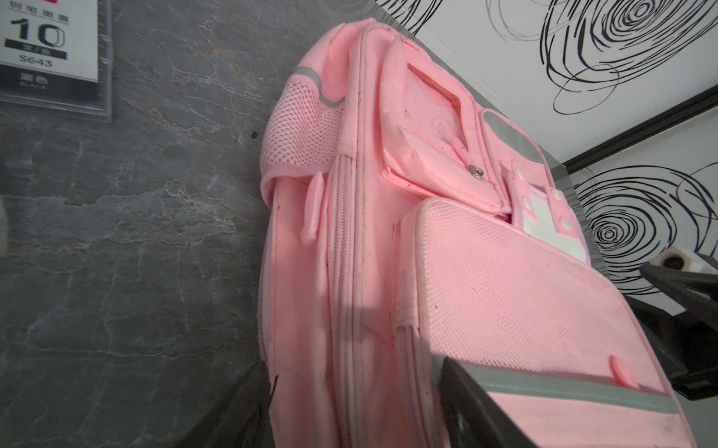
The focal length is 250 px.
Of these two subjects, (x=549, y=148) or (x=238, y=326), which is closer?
(x=238, y=326)

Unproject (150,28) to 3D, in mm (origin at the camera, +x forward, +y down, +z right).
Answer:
(182, -136, -149)

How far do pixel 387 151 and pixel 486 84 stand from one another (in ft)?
1.856

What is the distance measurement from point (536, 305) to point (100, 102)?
10.73 inches

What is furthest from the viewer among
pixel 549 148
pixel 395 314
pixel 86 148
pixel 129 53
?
pixel 549 148

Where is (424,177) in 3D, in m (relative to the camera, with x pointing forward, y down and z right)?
(0.154, -0.029, 0.041)

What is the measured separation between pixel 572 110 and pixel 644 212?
29.2 centimetres

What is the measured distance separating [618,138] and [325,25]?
82.2 centimetres

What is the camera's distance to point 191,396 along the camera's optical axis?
0.409 feet

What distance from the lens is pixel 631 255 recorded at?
24.08 inches

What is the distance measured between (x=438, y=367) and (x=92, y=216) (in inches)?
7.00

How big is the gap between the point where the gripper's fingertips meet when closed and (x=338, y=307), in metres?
0.023

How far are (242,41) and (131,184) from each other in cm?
15.9

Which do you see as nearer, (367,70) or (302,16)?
(367,70)

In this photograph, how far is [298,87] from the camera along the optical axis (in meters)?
0.156

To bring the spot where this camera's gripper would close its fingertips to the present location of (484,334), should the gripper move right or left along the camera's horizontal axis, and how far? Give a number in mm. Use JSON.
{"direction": "right", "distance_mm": 61}

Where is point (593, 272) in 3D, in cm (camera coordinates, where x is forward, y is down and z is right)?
(21.2, 3.6, 20.1)

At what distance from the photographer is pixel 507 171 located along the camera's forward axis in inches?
9.36

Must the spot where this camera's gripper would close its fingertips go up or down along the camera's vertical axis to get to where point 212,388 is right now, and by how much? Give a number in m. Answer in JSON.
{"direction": "down", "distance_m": 0.027}

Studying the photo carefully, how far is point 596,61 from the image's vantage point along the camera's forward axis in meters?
0.524

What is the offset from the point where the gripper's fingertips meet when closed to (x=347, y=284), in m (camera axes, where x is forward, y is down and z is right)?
(0.012, -0.029, -0.003)

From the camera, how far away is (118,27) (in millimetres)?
169

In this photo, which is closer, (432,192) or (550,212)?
(432,192)

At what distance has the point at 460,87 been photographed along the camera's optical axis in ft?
0.846

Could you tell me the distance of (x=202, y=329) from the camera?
13.7 cm

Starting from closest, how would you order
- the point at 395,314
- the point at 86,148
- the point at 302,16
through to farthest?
1. the point at 395,314
2. the point at 86,148
3. the point at 302,16

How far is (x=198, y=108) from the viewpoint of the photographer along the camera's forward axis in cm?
18.0
